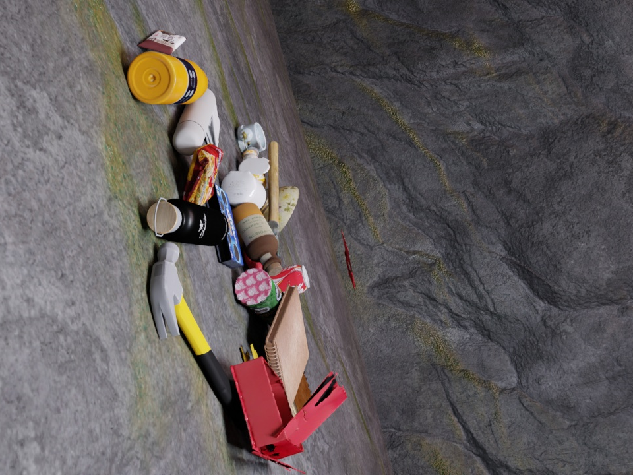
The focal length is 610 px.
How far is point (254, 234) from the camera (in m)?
1.162
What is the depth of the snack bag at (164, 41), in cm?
105.4
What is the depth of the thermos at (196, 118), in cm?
109.7
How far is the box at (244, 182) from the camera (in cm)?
128.8
